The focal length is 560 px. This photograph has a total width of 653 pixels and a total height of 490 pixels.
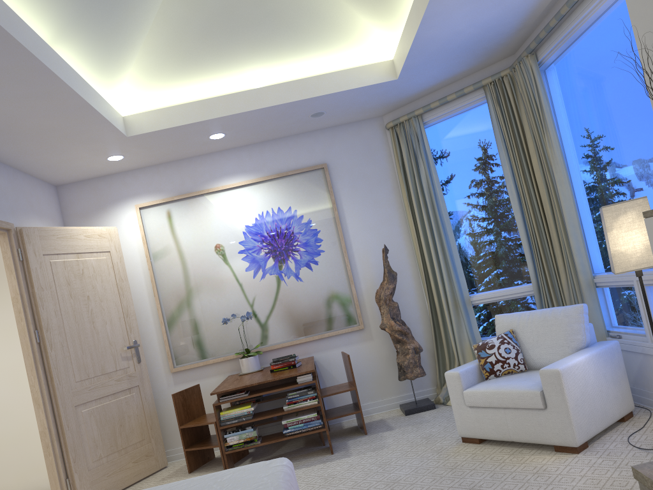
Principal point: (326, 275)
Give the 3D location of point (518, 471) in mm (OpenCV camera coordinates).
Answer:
(974, 995, 2861)

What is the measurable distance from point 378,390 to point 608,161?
2544 millimetres

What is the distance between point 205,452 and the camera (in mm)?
4470

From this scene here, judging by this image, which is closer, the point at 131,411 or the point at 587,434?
the point at 587,434

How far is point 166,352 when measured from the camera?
4774mm

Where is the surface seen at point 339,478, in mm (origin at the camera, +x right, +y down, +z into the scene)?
(78, 1215, 3373)

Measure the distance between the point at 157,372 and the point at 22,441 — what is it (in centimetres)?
125

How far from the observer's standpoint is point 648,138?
2.99 meters

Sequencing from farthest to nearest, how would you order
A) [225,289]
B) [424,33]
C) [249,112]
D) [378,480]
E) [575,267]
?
[225,289]
[249,112]
[575,267]
[424,33]
[378,480]

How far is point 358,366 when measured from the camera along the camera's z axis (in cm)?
485

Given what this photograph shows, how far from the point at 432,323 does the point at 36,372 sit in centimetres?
303

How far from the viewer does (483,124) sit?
14.6 ft

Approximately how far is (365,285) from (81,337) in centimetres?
229

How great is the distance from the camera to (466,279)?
4698 mm

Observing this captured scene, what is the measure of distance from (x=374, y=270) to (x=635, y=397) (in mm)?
2186

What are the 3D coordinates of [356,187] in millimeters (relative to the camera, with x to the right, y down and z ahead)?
(263, -766, 4911)

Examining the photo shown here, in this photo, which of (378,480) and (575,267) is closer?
(378,480)

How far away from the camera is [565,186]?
12.3 feet

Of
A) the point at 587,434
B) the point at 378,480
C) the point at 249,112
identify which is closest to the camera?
the point at 587,434

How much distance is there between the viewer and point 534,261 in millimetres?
4215

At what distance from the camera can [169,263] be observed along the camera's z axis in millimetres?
4824

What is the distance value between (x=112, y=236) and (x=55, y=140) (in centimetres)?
102

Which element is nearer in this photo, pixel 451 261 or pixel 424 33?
pixel 424 33
